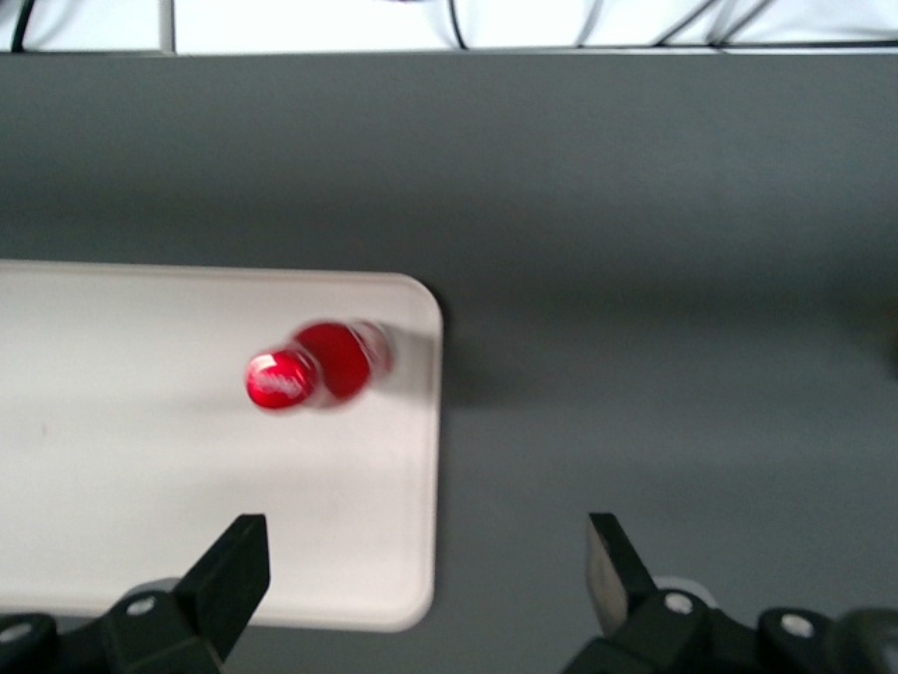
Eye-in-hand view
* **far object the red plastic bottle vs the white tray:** The white tray.
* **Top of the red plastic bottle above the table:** 6.7 inches.
